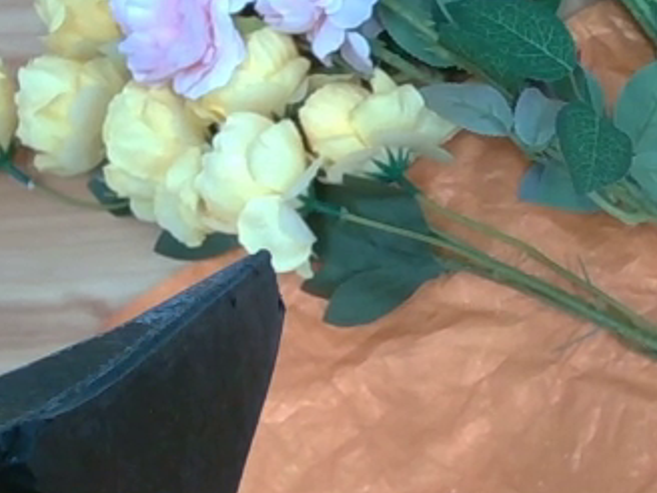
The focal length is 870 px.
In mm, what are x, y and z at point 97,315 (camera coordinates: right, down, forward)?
(-91, 27, 387)

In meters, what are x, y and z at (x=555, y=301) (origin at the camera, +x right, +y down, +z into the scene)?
(0.092, 0.023, 0.347)

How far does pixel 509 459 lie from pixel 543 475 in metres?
0.015

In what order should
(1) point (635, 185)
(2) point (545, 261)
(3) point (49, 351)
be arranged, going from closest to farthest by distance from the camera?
(1) point (635, 185) → (2) point (545, 261) → (3) point (49, 351)

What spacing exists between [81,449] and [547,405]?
276 mm

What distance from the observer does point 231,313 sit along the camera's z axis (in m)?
0.132

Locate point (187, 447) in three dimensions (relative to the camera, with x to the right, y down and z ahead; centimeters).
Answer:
(-1.7, 2.5, 11.7)

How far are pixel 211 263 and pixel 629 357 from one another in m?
0.177

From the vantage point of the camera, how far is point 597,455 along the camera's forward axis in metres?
0.333

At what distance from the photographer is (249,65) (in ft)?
1.074

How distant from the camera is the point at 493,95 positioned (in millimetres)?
317

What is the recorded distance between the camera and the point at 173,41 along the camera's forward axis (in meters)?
0.324

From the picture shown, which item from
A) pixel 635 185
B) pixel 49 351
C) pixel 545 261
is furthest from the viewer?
pixel 49 351

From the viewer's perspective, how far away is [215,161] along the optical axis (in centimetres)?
31.8

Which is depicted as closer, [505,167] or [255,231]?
[255,231]

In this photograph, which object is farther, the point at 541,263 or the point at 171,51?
the point at 541,263

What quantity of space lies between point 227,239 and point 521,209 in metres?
0.122

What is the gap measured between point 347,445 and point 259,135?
0.414ft

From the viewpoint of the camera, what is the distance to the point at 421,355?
1.168 ft

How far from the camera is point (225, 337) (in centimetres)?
12.9

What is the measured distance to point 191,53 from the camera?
1.062 feet

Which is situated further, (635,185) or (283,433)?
(283,433)

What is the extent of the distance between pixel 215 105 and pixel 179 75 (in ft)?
0.055
